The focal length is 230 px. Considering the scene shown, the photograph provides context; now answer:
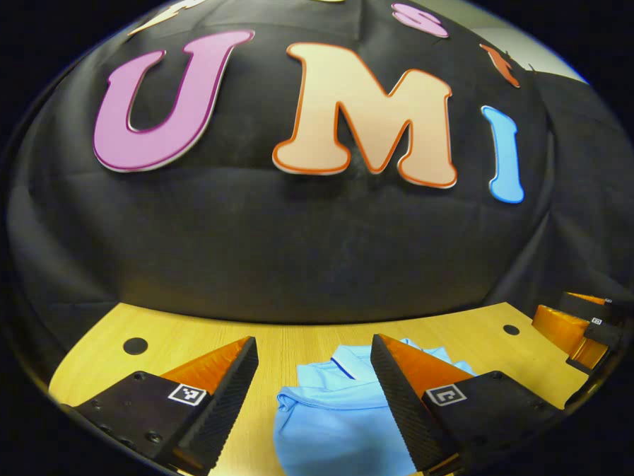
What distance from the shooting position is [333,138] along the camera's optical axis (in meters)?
0.301

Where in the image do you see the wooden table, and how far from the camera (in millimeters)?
(198, 341), 314 millimeters

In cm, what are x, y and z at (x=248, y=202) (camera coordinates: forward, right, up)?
(31.5, -10.0, 5.9)

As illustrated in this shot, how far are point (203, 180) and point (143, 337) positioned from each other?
336mm

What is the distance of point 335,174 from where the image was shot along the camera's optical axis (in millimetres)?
319

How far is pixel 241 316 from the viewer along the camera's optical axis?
388 mm

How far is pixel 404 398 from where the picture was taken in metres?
0.068

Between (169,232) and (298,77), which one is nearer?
(298,77)

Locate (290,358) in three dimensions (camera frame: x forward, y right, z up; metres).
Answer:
(0.312, -0.043, -0.217)

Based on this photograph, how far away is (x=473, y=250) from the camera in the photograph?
0.397 metres

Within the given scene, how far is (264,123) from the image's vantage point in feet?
0.918

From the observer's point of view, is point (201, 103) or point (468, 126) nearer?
point (201, 103)

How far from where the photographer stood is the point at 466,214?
370mm

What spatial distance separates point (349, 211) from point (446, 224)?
194mm

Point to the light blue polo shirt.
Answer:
(336, 423)

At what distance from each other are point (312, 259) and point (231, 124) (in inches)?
10.61

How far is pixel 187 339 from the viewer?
31.2 cm

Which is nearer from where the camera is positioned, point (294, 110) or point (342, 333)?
point (294, 110)

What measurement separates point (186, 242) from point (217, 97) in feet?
0.857
